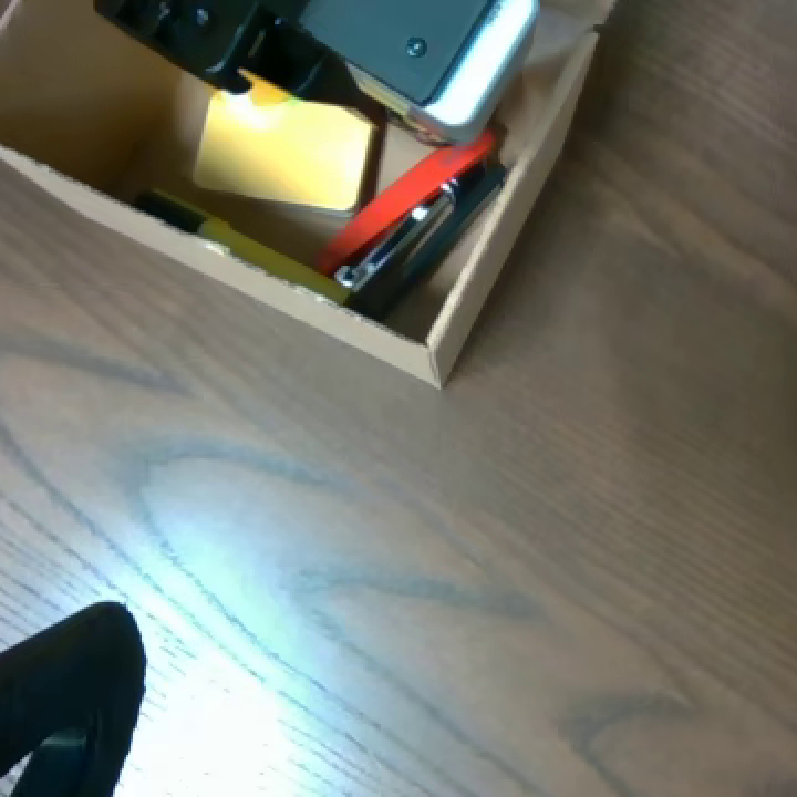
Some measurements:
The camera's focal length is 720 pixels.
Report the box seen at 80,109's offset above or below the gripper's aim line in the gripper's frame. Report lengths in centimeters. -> 5.6 up
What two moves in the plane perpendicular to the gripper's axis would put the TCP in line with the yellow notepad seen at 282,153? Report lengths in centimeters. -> 9.5 to the left, then 3.5 up
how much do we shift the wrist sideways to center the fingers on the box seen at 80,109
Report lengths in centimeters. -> 17.0 to the left
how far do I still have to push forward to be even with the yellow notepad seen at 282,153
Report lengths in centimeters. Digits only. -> 28.0
